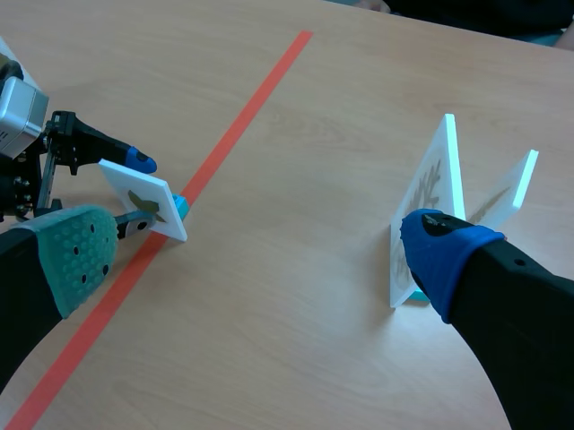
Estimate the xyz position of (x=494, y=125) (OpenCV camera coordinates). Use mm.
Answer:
(251, -109, 432)

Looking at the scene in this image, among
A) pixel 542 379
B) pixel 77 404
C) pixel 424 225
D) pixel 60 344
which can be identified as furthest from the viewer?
pixel 60 344

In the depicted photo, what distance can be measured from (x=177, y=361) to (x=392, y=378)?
18.4 centimetres

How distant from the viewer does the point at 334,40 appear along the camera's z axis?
0.530 metres

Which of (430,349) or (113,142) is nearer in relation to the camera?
(430,349)

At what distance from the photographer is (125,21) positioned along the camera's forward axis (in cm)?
57.2

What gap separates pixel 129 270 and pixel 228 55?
0.346 m

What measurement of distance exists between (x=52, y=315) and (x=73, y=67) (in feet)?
1.834

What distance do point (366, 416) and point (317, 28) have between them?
1.732ft

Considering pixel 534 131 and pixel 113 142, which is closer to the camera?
pixel 113 142

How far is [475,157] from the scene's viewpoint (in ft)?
1.338

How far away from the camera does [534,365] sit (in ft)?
0.222

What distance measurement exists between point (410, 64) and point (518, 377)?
1.657 feet

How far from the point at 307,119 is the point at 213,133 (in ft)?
0.388

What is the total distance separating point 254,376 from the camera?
0.965ft

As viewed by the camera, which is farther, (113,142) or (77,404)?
(113,142)

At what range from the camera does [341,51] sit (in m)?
0.515

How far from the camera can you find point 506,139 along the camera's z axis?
1.379 feet

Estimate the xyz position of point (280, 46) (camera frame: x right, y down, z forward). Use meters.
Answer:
(-0.019, -0.252, 0.525)

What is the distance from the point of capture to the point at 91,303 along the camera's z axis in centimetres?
32.9

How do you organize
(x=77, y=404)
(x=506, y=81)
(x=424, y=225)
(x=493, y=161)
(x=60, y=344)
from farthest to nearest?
(x=506, y=81), (x=493, y=161), (x=60, y=344), (x=77, y=404), (x=424, y=225)

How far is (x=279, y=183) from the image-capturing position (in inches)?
15.60

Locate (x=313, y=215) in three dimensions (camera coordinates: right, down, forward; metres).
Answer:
(0.022, 0.002, 0.374)
